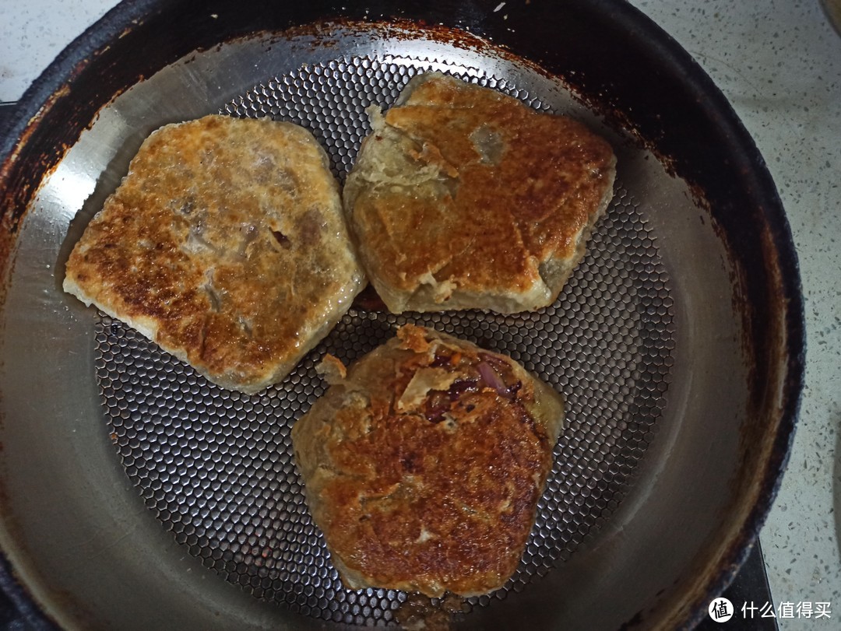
To pick up the pan-fried pancake at (223, 249), how wide is it across? [centimetres] A rough figure will do. -> It's about 10 centimetres across.
